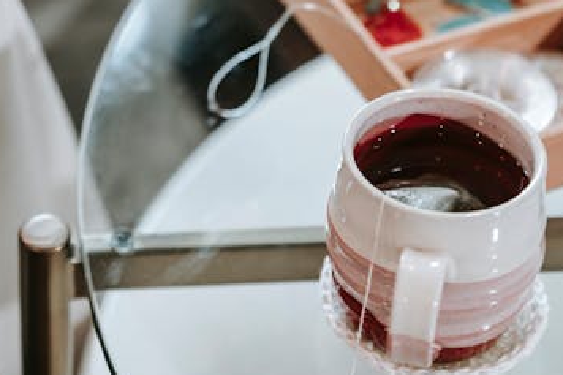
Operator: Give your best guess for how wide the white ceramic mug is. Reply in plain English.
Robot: Maybe 9.4 centimetres.
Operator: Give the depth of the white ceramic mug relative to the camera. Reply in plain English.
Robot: The white ceramic mug sits about 96.2 centimetres away.
